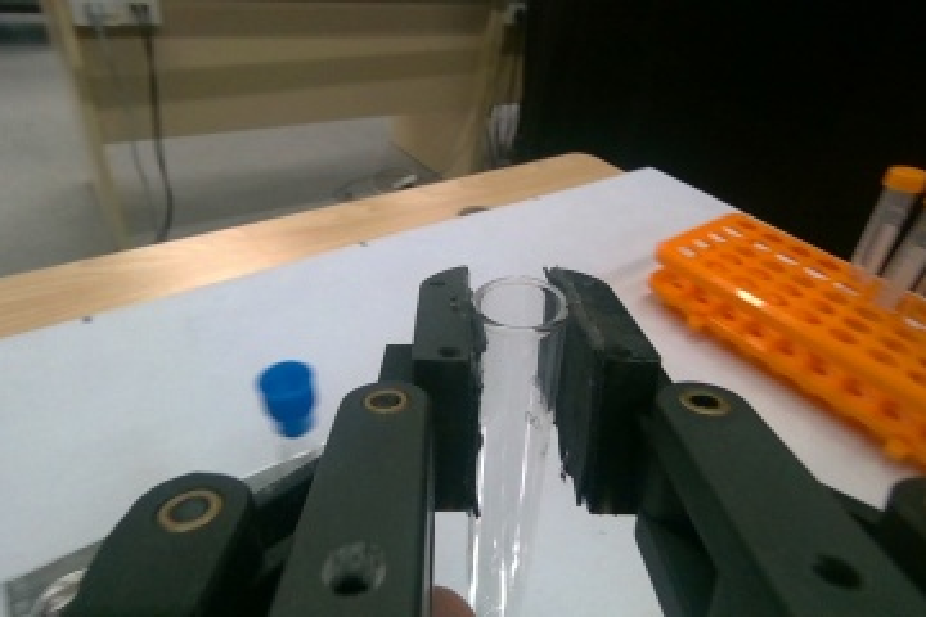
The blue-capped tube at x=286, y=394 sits sixteen centimetres from the camera.
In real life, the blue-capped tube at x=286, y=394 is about two centimetres long.
